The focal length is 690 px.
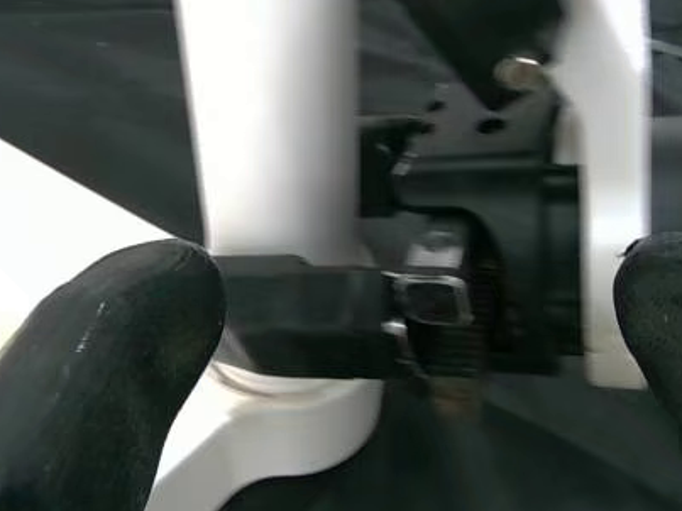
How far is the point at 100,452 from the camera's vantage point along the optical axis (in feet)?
0.216

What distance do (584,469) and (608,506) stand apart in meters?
0.011

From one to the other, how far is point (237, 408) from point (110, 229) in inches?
3.08

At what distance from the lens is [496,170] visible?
4.63 inches

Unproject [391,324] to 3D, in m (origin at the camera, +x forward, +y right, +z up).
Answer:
(0.125, 0.009, -0.012)

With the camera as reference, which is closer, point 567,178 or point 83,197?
point 567,178

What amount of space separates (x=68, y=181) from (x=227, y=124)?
0.376 ft

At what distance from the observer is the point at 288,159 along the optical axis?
14.5 cm

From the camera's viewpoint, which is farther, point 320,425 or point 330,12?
point 320,425

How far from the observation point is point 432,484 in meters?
0.195

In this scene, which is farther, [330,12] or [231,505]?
[231,505]

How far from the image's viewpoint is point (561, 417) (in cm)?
20.6

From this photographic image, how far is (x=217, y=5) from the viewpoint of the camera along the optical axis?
132 mm

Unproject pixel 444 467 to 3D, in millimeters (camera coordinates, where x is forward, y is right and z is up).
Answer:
(198, 29, -60)

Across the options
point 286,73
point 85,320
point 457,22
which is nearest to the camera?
point 85,320

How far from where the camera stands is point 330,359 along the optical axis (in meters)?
0.132

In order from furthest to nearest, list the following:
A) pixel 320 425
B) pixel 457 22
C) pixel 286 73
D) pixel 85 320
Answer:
1. pixel 320 425
2. pixel 286 73
3. pixel 457 22
4. pixel 85 320

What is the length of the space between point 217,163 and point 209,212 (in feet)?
0.048

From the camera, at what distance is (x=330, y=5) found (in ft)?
0.434

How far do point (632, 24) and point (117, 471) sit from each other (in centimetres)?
8.9

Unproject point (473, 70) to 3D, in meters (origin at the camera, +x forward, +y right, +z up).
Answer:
(0.111, 0.022, 0.030)

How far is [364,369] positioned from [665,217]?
0.200ft

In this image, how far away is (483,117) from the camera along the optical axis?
131 millimetres
